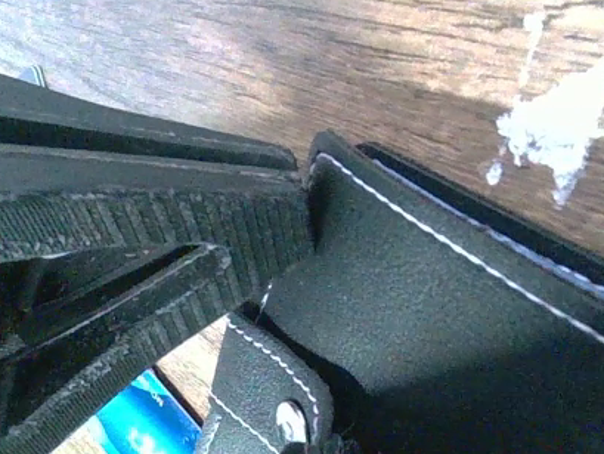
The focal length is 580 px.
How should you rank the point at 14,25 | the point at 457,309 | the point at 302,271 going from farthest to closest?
the point at 14,25
the point at 302,271
the point at 457,309

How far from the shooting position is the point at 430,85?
3.80 inches

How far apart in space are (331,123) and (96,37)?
3.31 inches

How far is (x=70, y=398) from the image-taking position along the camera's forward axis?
0.094 metres

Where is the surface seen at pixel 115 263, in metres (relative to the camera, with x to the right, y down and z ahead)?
(-0.036, 0.007, 0.111)

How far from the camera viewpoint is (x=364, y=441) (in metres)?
0.087

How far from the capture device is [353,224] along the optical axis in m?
0.086

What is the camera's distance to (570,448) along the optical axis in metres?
0.065

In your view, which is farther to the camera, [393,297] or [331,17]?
[331,17]

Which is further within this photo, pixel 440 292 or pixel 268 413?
pixel 268 413

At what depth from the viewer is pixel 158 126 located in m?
0.094

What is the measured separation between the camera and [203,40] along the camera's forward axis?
132mm

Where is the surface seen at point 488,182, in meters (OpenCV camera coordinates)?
(0.030, -0.007, 0.092)

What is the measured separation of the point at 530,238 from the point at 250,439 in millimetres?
61

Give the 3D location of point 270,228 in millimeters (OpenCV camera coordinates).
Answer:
(-5, 0, 93)

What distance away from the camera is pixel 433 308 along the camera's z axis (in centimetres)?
7.7

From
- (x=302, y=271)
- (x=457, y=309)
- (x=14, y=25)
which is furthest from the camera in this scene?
(x=14, y=25)

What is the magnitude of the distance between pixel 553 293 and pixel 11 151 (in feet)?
0.238

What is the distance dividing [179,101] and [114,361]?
0.070 metres

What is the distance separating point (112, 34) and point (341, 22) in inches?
2.97

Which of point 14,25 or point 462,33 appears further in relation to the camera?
point 14,25

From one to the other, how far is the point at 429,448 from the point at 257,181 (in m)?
0.047

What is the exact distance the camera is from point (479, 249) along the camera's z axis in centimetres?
7.3
